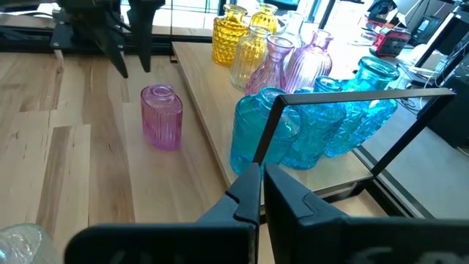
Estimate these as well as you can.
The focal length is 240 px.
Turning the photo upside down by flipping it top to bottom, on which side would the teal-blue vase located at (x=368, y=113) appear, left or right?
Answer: right
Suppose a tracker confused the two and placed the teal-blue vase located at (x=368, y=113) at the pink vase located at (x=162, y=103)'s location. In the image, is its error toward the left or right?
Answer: left
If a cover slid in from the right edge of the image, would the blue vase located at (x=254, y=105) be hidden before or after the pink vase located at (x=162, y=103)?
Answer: before
